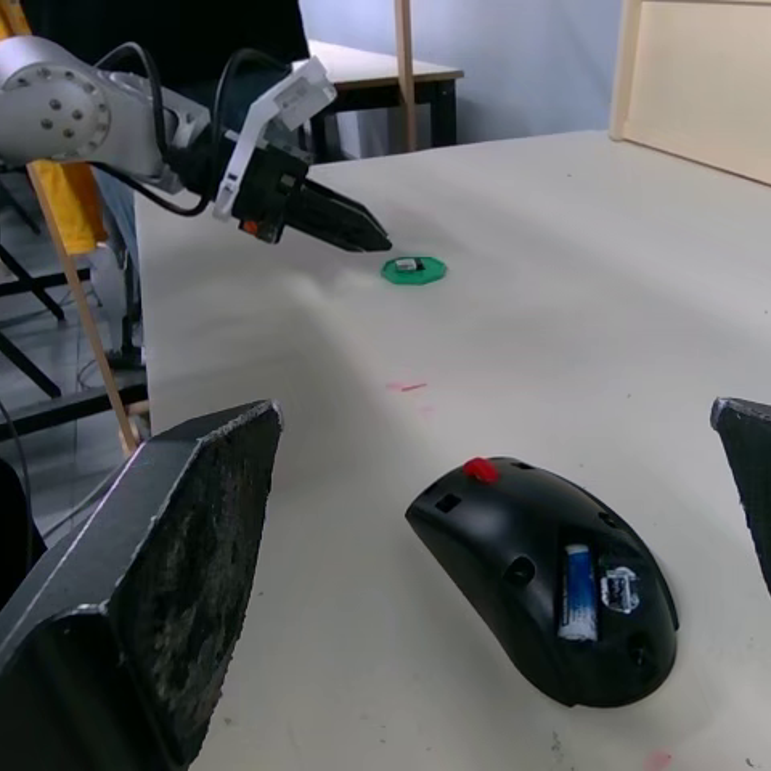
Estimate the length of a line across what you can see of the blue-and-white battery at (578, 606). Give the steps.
Physical span ≈ 3.0 cm
Edges: (578, 545), (578, 640)
Span in pixels = 640 - 545 = 95 px
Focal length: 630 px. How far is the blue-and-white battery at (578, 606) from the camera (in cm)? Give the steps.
Depth = focal length · physical span / span in pixels = 630 · 3.0 / 95 = 19.9 cm
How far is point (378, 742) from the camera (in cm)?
18.2
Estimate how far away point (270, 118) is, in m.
0.40
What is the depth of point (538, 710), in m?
0.19
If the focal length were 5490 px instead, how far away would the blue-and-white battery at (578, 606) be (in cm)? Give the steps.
Depth = focal length · physical span / span in pixels = 5490 · 3.0 / 95 = 173.4 cm
